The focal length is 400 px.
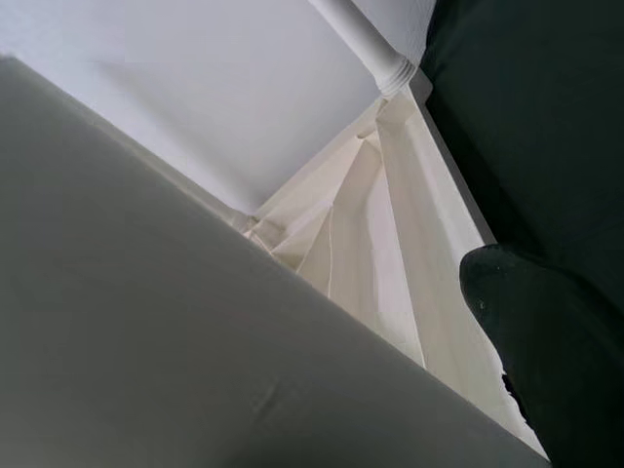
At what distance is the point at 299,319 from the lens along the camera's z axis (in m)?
0.095

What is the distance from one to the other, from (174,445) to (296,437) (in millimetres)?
25

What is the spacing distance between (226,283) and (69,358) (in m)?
0.033

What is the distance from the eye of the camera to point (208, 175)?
0.652 metres

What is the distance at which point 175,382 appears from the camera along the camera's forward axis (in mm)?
76

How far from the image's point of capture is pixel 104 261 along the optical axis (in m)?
0.083

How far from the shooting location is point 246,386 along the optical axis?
0.274ft

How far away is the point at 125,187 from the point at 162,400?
0.162 ft

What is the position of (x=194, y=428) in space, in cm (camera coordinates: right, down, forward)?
(-2.2, 3.8, 7.3)

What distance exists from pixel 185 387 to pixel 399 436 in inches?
1.89

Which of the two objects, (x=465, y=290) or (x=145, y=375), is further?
(x=465, y=290)

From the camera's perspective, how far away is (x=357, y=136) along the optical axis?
59.7 cm

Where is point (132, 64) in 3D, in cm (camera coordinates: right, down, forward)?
(-26.6, -24.1, 57.8)

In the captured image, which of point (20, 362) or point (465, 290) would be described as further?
point (465, 290)

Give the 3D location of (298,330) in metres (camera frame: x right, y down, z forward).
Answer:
(-0.003, 0.024, 0.094)

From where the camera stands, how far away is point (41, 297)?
0.247 feet

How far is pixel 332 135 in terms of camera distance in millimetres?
579

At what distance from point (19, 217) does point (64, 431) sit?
0.145 ft

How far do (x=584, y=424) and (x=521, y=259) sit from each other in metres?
0.033

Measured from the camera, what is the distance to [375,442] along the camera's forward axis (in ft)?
0.281
